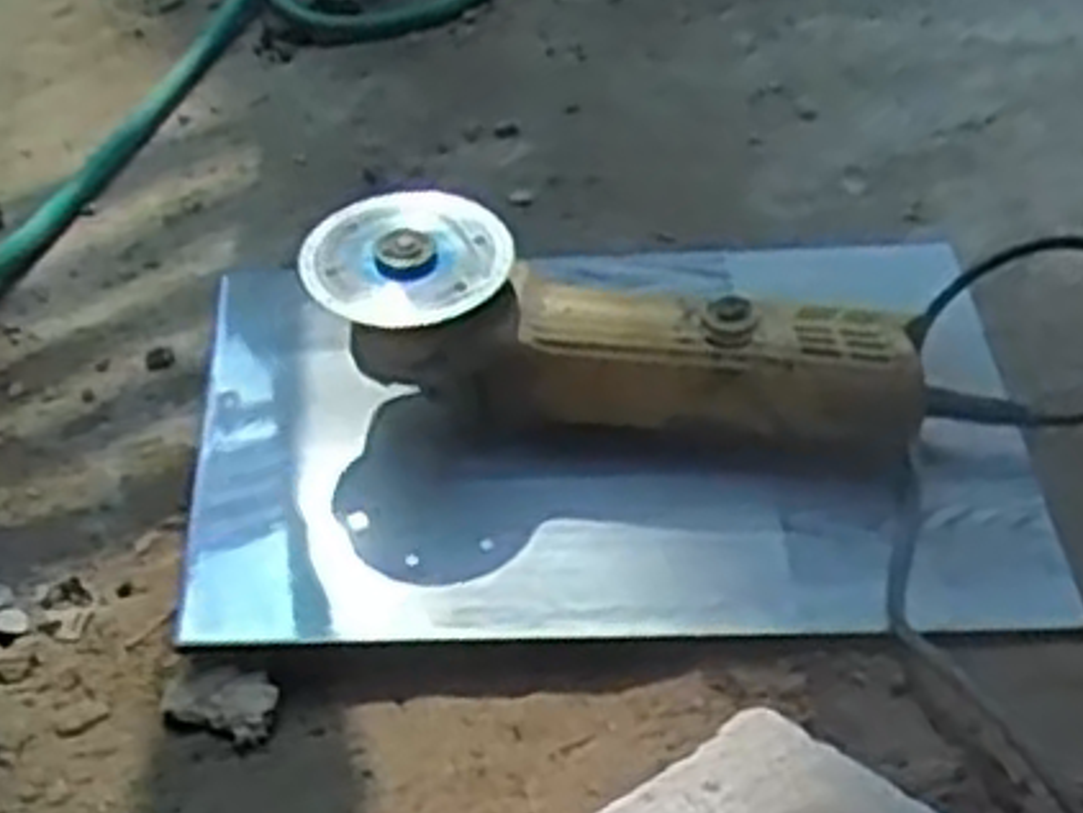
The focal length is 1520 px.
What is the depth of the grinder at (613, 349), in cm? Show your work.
Edges: (298, 261), (920, 429)
Physical span: about 30.4 cm
Span in the image = sqrt((920 - 298)^2 + (429 - 261)^2) = 644 px
Distance = focal length * physical span / span in the image = 1520 * 30.4 / 644 = 71.8 cm
